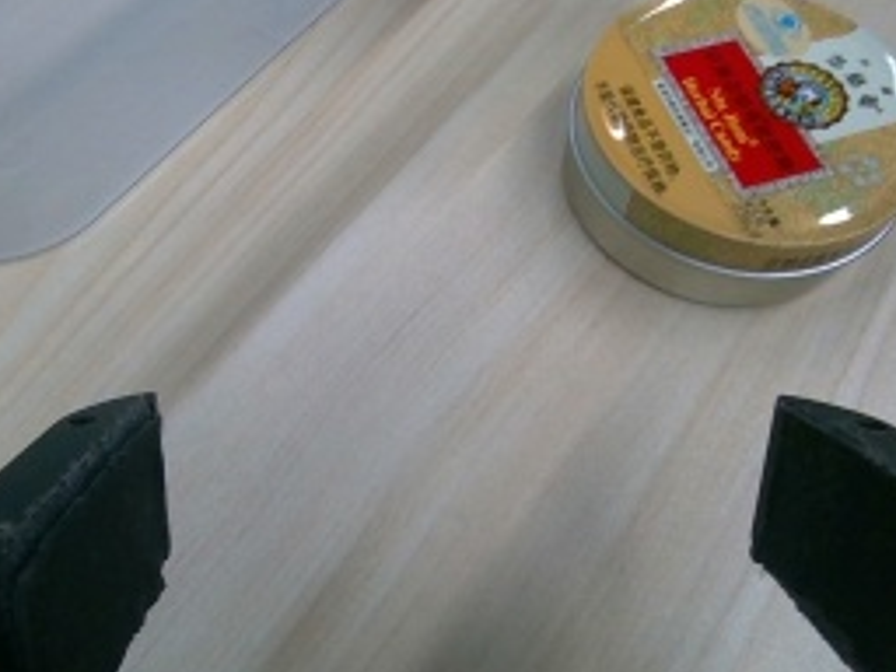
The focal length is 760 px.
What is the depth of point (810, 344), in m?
0.159
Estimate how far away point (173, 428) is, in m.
0.150
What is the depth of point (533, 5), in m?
0.197
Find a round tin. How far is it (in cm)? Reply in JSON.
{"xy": [747, 155], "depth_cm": 14.9}
